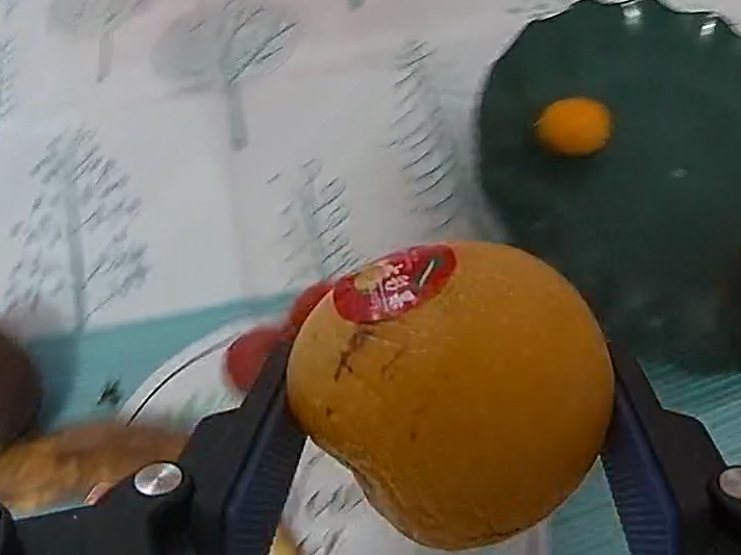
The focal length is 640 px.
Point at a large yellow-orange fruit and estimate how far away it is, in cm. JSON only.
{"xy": [453, 372], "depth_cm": 8.6}
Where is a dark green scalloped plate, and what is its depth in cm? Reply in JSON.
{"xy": [719, 146], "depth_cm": 35.3}
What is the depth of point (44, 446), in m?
0.218
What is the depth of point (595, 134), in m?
0.324
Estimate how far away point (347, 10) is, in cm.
39.6
